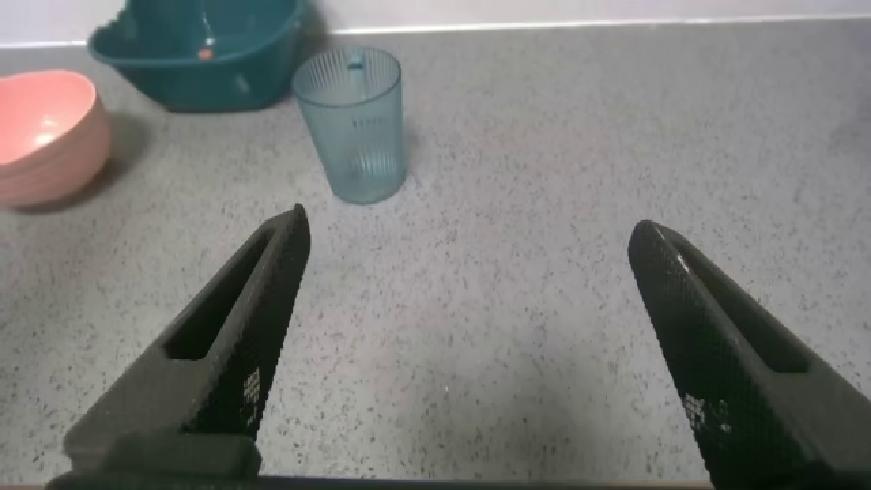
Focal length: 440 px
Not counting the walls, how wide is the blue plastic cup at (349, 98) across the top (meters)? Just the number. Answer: 0.080
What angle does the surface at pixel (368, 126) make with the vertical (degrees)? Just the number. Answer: 2
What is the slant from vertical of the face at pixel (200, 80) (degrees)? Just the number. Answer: 20
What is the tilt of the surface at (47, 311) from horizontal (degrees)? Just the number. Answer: 0
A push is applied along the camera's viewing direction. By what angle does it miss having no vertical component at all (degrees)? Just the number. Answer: 51
